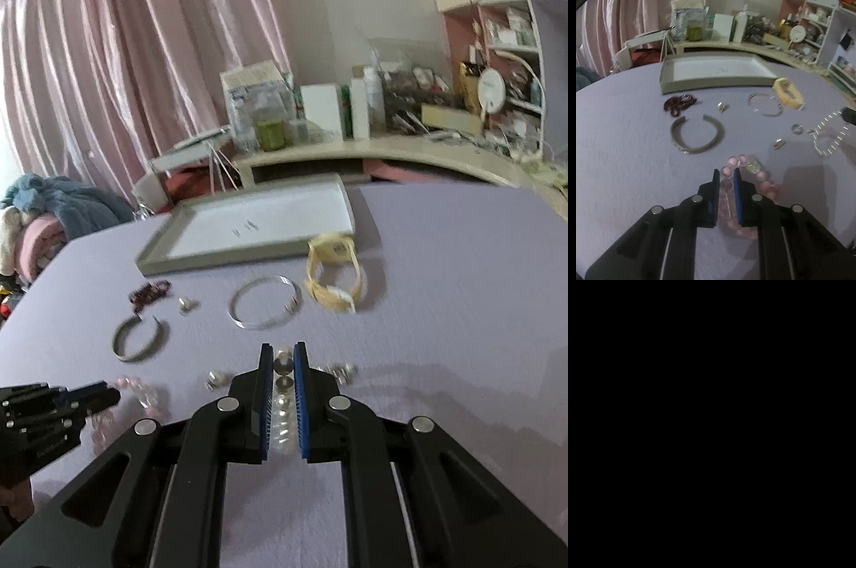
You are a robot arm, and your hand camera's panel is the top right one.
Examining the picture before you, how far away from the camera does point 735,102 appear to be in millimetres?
233

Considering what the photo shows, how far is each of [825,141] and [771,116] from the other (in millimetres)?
127

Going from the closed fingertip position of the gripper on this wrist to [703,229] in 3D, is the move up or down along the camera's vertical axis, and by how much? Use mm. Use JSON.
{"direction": "down", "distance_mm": 53}

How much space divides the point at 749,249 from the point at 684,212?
0.094m

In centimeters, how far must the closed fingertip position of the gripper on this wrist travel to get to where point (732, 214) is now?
4.1

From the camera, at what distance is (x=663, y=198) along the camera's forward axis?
12.6 cm

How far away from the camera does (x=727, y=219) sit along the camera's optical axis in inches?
4.51

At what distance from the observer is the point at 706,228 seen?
4.35 inches

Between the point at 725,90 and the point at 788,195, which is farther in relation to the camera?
the point at 725,90

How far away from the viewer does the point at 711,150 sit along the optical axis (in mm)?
168

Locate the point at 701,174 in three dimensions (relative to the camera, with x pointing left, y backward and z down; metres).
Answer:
(0.016, -0.147, 0.039)

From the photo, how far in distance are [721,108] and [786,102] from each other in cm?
14.4

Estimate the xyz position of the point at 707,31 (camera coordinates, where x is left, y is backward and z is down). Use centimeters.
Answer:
(6.3, -57.8, -63.0)

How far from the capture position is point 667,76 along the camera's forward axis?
10.88 inches

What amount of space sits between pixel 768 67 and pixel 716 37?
0.518 meters

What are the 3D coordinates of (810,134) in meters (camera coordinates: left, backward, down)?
(-0.174, -0.200, -0.011)

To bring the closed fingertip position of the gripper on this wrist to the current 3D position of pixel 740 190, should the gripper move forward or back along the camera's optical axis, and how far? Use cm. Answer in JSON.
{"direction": "back", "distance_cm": 4.7}

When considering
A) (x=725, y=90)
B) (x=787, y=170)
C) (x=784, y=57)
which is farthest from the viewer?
(x=784, y=57)

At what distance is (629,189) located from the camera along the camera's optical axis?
4.98 inches

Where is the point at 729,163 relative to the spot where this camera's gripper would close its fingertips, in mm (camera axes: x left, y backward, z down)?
(-5, -25, -8)

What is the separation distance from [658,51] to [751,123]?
0.793m

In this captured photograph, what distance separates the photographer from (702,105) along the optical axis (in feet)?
0.724

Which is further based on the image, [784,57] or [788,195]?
[784,57]

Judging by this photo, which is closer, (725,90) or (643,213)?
(643,213)

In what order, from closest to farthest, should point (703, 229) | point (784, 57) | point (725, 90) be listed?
point (703, 229) < point (725, 90) < point (784, 57)

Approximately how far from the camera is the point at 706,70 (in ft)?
1.011

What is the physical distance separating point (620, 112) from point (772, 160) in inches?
10.91
